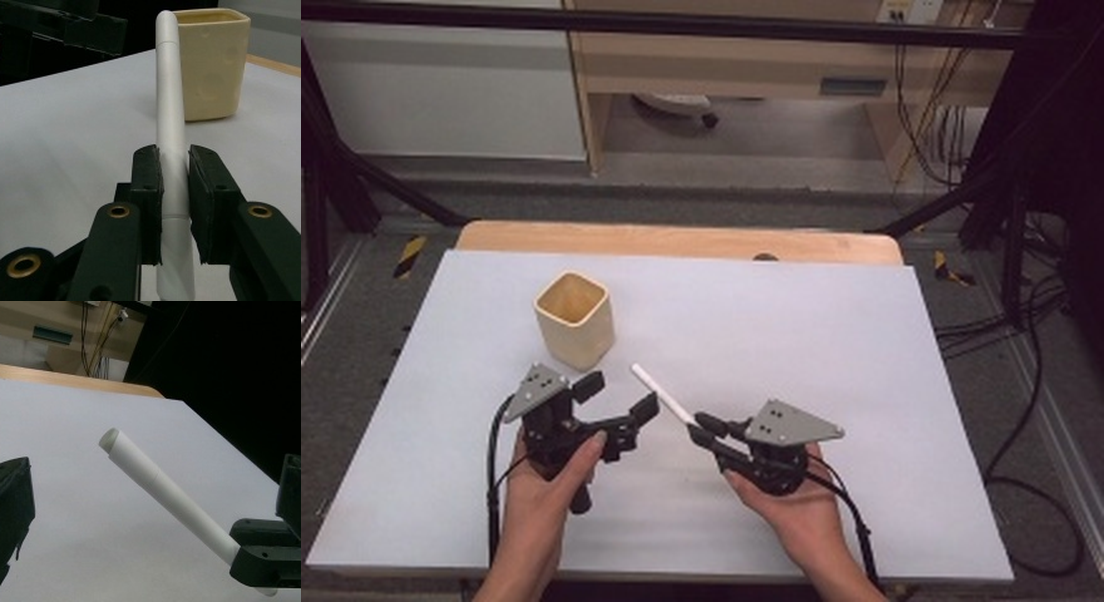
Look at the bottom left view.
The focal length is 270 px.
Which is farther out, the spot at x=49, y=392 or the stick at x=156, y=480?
spot at x=49, y=392
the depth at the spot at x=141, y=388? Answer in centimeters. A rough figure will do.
66
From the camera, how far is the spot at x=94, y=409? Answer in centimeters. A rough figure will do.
43
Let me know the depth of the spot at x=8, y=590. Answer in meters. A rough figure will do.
0.17
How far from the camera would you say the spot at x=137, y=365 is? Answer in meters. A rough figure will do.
1.49
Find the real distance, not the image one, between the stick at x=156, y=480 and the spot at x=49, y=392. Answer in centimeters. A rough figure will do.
33
